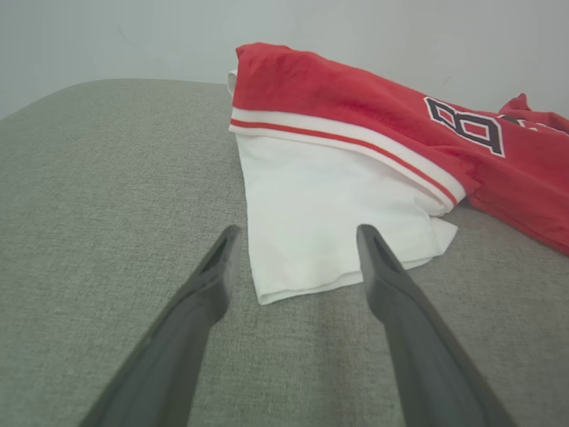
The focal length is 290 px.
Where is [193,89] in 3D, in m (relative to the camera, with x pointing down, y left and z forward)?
(-0.153, 0.111, 0.365)

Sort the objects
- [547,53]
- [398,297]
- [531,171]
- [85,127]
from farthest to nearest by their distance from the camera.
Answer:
[547,53] → [85,127] → [531,171] → [398,297]

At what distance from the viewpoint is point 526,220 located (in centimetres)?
18.1

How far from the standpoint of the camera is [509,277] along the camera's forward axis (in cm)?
16.2

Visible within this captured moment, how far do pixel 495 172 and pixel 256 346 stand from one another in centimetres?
18.2

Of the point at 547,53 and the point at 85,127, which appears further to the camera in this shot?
the point at 547,53

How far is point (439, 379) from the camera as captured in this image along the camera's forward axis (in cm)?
5.7

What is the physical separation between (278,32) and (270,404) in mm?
560

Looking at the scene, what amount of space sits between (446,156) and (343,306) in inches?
4.64

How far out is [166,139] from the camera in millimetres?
259

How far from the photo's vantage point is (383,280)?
0.08 meters

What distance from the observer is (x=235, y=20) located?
507mm

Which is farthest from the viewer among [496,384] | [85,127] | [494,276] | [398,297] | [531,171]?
[85,127]

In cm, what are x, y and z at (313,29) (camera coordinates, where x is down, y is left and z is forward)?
(-31.8, -5.1, 50.4)

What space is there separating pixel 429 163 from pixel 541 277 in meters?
0.10

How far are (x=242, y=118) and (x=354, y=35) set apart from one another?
0.43 meters

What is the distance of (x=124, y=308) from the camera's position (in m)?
0.14

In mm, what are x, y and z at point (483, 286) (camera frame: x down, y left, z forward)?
(42, -116, 158)

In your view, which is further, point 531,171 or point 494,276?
point 531,171

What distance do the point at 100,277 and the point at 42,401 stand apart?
0.06 m

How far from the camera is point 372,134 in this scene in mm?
185

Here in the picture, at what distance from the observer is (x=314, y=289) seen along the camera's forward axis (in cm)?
15.2

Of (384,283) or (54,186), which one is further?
(54,186)
